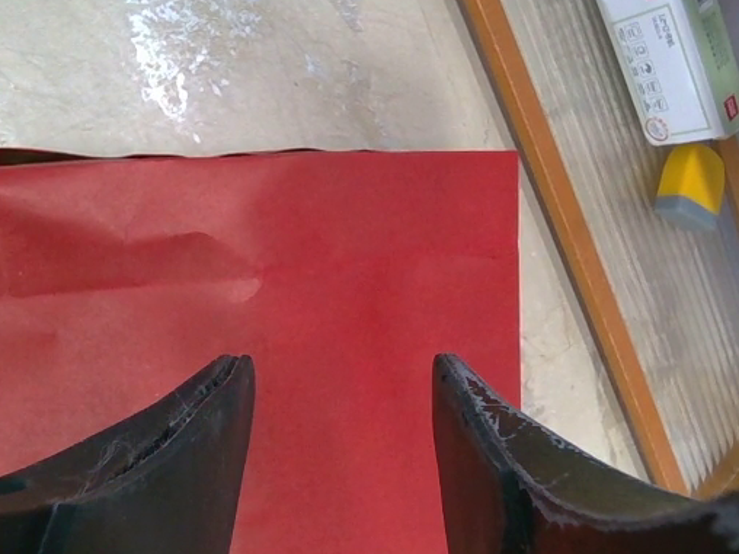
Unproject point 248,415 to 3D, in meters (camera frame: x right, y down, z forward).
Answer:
(-0.027, 0.031, 0.140)

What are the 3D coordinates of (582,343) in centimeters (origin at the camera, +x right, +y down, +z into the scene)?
(14.2, 4.5, 41.8)

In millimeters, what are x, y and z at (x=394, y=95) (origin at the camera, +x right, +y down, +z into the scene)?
(14, -99, 338)

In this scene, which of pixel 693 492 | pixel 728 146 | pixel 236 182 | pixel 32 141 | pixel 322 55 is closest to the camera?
pixel 236 182

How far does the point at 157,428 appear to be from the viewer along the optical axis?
95mm

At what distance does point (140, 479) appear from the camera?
0.249 ft

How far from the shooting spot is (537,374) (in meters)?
0.400

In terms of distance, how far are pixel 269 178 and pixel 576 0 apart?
10.58 inches

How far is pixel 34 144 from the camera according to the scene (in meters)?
0.255

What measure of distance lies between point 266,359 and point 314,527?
70mm

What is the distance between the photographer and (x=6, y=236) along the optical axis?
0.599 ft

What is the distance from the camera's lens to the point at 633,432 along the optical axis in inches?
17.58

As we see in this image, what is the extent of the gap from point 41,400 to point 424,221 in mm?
149

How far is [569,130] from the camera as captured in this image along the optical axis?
1.277ft

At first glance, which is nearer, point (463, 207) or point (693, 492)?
point (463, 207)

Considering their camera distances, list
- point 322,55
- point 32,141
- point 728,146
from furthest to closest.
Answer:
point 728,146 → point 322,55 → point 32,141

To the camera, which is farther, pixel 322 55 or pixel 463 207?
pixel 322 55

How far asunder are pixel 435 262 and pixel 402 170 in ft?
0.133

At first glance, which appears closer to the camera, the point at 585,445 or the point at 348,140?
the point at 348,140

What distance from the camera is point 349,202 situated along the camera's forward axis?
234 millimetres

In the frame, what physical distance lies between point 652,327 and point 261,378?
12.92 inches

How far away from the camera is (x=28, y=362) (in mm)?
192

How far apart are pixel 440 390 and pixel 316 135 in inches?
8.43
